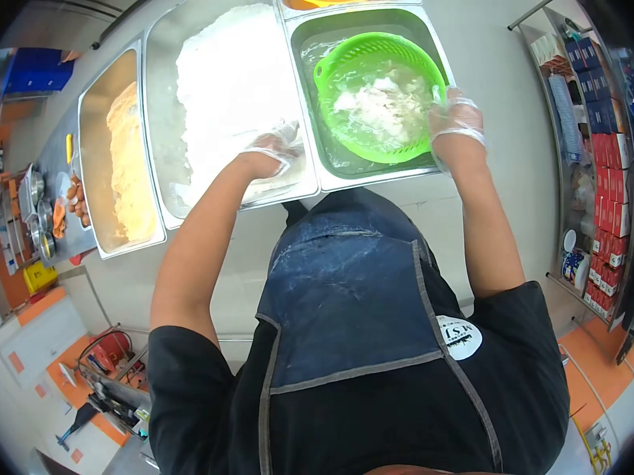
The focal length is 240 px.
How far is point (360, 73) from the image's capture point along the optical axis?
0.350 metres

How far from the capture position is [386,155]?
396mm

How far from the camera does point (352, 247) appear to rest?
13.95 inches

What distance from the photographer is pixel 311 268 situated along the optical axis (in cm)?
38.1

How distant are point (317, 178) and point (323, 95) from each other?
0.533 ft

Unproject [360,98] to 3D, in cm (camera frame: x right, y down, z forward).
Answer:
(7.7, -24.5, 37.0)

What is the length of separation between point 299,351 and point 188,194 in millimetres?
436

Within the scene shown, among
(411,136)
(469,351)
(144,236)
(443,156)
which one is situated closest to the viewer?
(469,351)

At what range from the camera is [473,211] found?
0.280 m

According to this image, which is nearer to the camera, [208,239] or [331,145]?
[208,239]

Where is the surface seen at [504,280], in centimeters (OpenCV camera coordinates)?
(28.0, 6.3, 27.9)

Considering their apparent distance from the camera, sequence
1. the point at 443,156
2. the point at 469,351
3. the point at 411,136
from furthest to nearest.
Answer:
the point at 411,136 → the point at 443,156 → the point at 469,351

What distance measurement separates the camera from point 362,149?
15.85 inches

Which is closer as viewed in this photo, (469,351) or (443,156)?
(469,351)

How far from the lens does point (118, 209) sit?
1.816 feet

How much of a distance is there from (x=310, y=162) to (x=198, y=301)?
0.256 meters

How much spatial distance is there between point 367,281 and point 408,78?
0.357 meters

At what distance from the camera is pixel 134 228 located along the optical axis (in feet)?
1.874

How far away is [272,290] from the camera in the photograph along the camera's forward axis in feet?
1.252

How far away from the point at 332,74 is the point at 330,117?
0.272 ft

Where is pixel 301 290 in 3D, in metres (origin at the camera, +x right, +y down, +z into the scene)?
(-0.022, 0.075, 0.340)

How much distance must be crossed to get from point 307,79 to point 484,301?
47.6 centimetres
